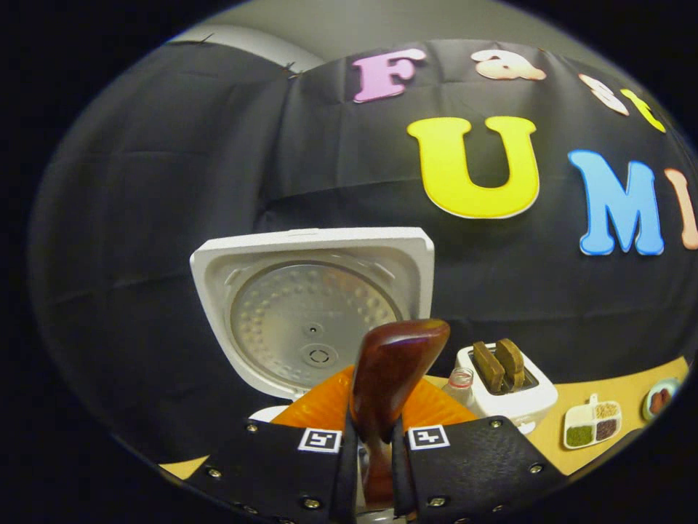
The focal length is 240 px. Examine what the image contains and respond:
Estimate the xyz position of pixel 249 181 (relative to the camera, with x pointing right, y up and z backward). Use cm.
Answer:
(-31.2, 27.8, -63.5)

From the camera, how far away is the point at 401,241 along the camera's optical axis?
0.172 metres

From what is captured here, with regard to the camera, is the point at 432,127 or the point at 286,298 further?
the point at 432,127

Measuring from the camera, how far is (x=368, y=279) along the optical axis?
0.186 meters

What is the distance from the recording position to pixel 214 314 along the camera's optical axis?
0.198m

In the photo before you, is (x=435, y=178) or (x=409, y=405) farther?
(x=435, y=178)

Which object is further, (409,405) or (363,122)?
(363,122)

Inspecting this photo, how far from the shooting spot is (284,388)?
0.239 metres

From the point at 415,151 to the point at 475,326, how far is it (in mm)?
504

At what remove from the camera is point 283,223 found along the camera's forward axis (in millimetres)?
664

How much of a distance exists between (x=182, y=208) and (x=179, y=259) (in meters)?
0.161

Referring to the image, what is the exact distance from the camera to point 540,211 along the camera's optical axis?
0.382 metres

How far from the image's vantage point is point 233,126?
565 millimetres

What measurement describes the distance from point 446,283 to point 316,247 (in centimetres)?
40.9

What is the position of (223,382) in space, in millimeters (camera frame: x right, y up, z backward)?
(-430, -444, -598)

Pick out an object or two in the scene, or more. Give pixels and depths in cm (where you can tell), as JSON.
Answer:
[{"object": "dark wooden spoon", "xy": [395, 367], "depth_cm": 6.2}, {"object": "small plate", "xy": [660, 400]}, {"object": "small bottle", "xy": [460, 378]}, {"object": "white toaster", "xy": [507, 389], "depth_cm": 20.8}, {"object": "yellow table", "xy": [551, 437]}]

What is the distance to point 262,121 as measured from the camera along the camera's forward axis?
2.053 feet

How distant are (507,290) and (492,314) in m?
0.070
